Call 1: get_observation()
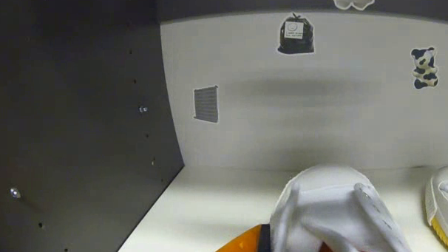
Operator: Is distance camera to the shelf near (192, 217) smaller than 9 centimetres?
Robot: No.
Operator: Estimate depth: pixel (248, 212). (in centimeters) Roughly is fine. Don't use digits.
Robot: Twenty-two centimetres.
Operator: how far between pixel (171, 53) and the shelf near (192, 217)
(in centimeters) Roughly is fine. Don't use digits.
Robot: Twenty centimetres.
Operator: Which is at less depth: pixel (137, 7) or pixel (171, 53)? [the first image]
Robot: Pixel (137, 7).
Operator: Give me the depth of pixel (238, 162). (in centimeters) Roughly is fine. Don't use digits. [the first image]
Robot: Twenty-nine centimetres.
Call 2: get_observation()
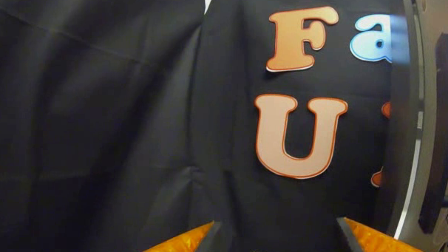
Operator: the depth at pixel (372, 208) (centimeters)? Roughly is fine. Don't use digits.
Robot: Sixty-two centimetres.
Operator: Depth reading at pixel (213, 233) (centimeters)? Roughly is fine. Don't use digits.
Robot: Fourteen centimetres.
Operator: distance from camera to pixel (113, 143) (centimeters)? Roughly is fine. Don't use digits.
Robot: Sixty-two centimetres.
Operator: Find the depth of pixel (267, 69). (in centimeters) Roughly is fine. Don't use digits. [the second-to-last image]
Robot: Twenty-three centimetres.
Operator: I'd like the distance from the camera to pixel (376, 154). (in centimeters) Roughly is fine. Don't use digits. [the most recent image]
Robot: Sixty-two centimetres.
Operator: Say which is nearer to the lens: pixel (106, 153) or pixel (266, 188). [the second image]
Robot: Pixel (106, 153).
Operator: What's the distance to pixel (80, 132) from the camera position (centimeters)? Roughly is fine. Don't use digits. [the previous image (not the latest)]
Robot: Fifteen centimetres.
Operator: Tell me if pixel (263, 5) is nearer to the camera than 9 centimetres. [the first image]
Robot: No.
